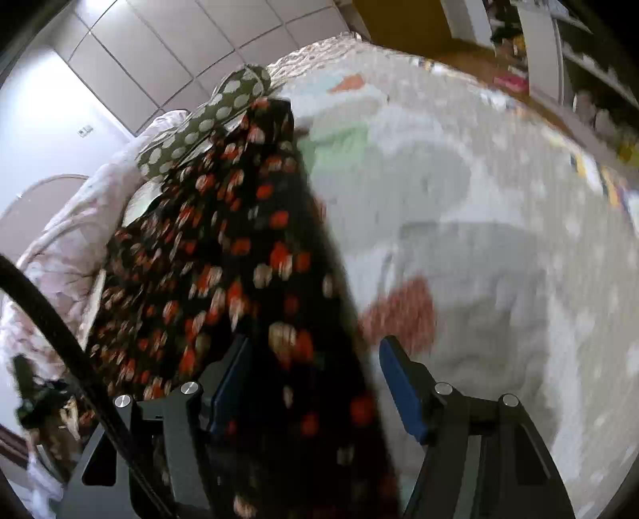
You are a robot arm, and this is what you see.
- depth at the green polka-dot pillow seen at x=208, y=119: 46.1 cm
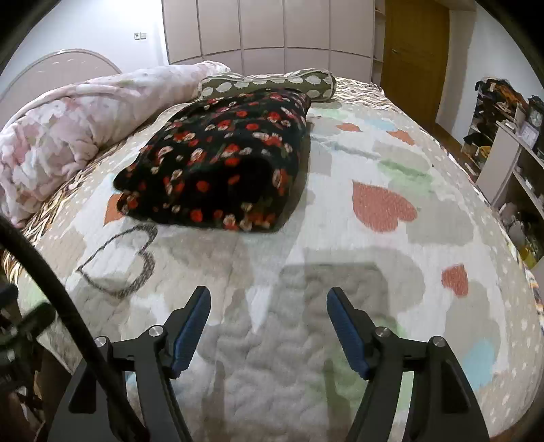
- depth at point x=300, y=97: 30.2 cm
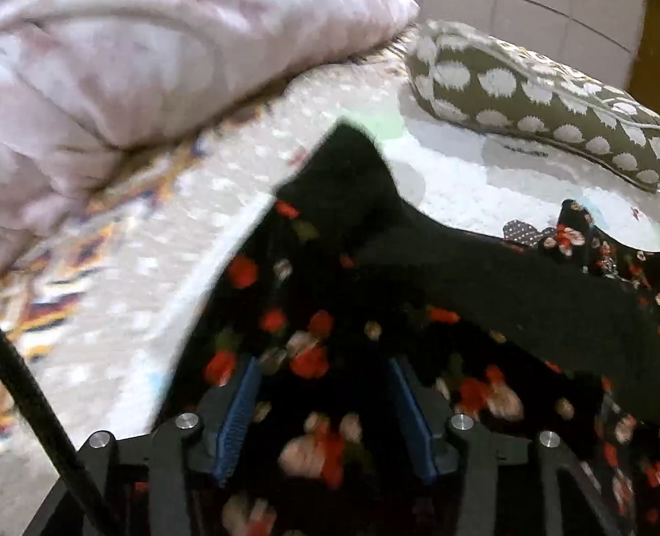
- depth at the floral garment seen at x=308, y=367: 12.9 cm
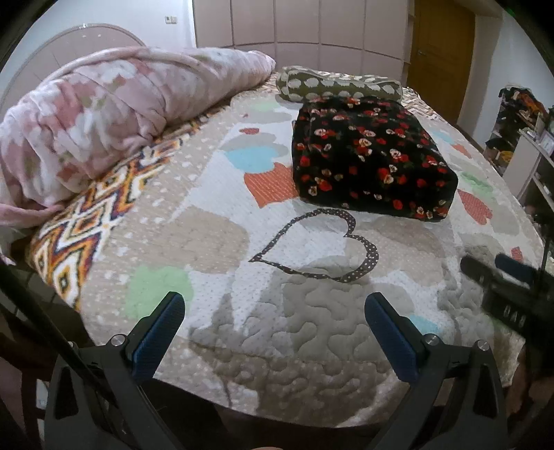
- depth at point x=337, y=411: 12.5 cm
